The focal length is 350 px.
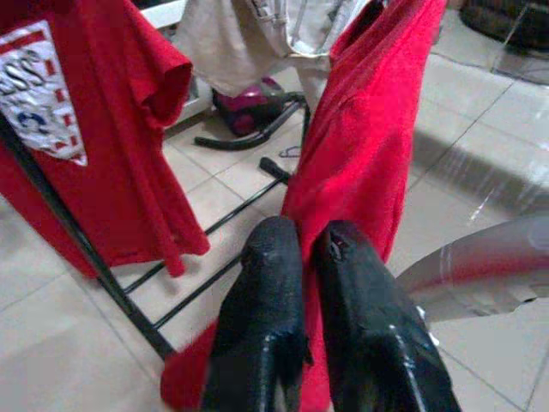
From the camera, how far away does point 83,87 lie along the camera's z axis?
47.6cm

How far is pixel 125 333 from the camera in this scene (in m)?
0.865

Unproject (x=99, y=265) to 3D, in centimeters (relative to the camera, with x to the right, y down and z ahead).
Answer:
(-40.1, 13.2, 78.3)

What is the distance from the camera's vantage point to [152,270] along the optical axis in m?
0.967

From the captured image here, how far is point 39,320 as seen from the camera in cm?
88.0

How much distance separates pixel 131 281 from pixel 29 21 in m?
0.701

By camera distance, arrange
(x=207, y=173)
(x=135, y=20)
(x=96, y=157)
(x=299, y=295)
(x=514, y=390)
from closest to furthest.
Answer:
1. (x=299, y=295)
2. (x=135, y=20)
3. (x=96, y=157)
4. (x=514, y=390)
5. (x=207, y=173)

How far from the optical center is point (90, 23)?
41.3 centimetres

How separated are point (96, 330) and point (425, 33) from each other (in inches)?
38.42

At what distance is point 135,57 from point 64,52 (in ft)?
0.300

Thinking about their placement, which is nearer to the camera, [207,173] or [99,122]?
[99,122]

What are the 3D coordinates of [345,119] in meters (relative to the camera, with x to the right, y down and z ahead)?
(0.020, -0.026, 0.102)

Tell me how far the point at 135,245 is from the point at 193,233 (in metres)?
0.137

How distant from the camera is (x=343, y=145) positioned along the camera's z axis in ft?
0.331

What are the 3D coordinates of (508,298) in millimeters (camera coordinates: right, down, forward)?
(257, 101, 381)

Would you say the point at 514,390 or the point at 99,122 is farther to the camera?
the point at 514,390

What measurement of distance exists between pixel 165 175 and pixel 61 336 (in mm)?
565

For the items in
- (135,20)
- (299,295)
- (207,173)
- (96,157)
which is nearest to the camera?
(299,295)

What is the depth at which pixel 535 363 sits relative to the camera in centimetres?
86.6

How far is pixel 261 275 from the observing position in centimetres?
6.7

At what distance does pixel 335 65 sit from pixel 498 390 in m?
0.974

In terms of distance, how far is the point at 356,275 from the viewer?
0.068m
